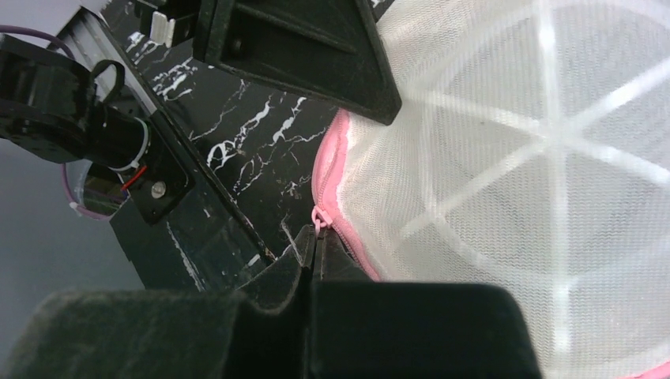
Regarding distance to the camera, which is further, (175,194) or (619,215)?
(175,194)

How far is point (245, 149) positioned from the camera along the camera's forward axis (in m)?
0.343

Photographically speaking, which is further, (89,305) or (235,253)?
(235,253)

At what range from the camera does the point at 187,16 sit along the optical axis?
11.4 centimetres

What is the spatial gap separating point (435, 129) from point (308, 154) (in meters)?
0.191

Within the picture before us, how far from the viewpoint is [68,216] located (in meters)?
0.422

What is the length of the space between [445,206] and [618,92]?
0.069m

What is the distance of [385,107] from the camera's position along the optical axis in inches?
5.73

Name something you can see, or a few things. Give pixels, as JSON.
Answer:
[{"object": "white net laundry bag", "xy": [537, 181]}]

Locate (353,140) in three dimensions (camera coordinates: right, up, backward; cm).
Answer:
(0.7, 2.1, -14.0)

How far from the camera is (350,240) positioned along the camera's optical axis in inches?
5.13

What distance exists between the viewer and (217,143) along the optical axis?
359 mm

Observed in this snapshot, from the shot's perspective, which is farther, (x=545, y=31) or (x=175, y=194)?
(x=175, y=194)

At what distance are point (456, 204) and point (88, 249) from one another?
42.9 cm

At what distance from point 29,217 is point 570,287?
59.3 centimetres

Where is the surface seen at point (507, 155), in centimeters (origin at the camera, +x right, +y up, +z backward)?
(6.3, 1.4, -12.4)

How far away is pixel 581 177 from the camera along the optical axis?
0.116m

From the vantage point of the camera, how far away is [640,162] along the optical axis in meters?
0.113
